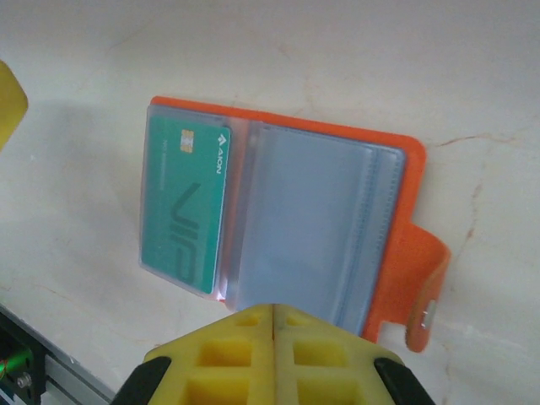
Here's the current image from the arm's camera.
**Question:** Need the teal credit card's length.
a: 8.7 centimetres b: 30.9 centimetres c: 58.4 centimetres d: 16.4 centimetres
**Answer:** a

